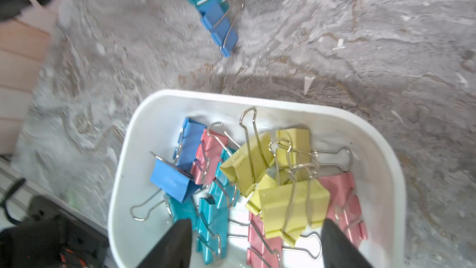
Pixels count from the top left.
[request] What depth would a depth sensor at the camera report for the storage box located at (x=138, y=122) in metres? Leave out the unit.
[reply] 0.230
[request] Estimate the left/right move needed to align the gripper with the storage box located at (x=138, y=122). Measure in metres. Leave out the unit. Use signs: + is right.
[reply] -0.125
